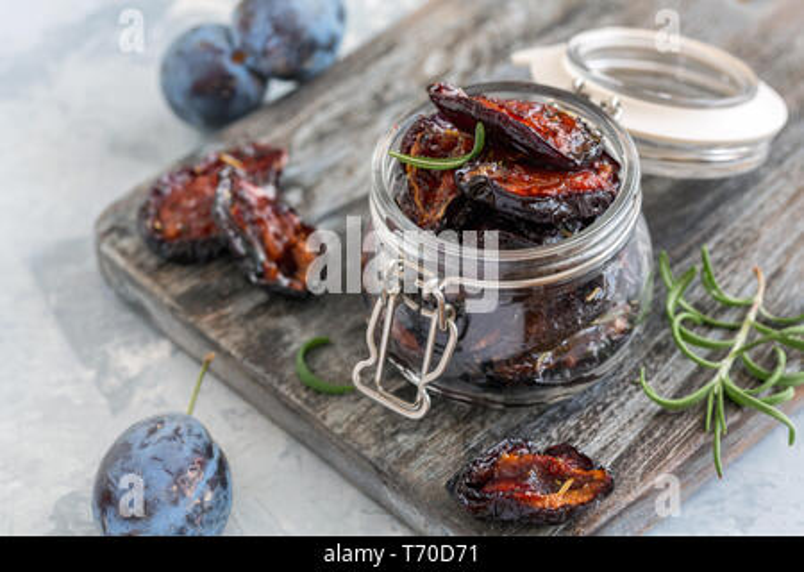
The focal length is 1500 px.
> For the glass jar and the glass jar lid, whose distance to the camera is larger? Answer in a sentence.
Given the glass jar and the glass jar lid, the farther one from the lens is the glass jar lid.
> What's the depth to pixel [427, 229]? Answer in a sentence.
Pixel [427, 229] lies at roughly 44.8 centimeters from the camera.
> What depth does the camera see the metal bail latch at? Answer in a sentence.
The metal bail latch sits 46.3 centimeters from the camera.
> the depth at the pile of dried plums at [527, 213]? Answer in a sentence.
From the viewpoint of this photo, the pile of dried plums at [527, 213] is 43.6 centimeters away.
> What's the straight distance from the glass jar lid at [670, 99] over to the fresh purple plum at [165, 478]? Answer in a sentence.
Measured point to point, the glass jar lid at [670, 99] and the fresh purple plum at [165, 478] are 22.1 centimeters apart.
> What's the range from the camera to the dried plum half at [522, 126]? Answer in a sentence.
Seen from the camera, the dried plum half at [522, 126] lies at a depth of 43.8 centimeters.
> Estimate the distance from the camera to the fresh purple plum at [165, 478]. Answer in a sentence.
The range from the camera to the fresh purple plum at [165, 478] is 45.4 centimeters.
